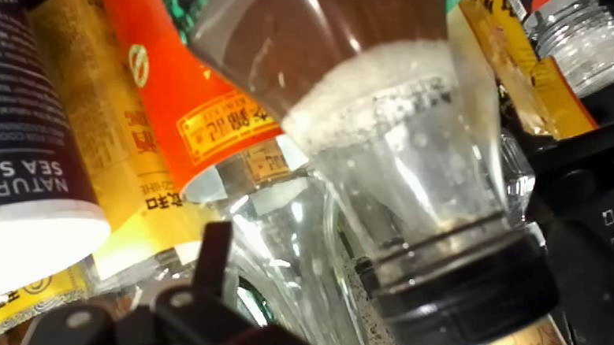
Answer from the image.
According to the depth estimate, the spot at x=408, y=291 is 5 inches from the camera.
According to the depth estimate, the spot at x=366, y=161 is 6 inches from the camera.
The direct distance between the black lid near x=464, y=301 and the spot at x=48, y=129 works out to 6 inches.
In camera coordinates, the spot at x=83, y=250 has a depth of 8 inches.
